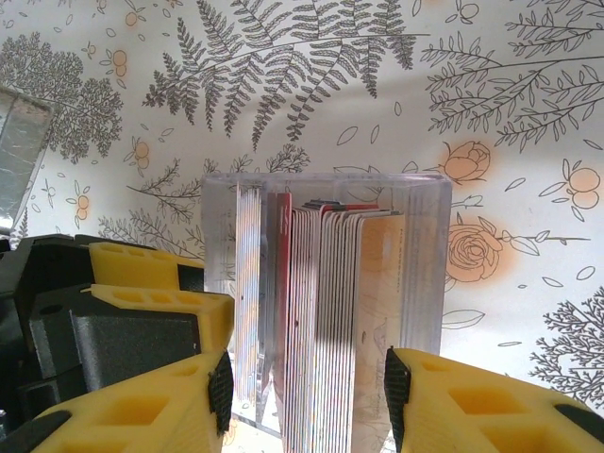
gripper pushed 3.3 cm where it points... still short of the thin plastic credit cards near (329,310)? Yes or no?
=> No
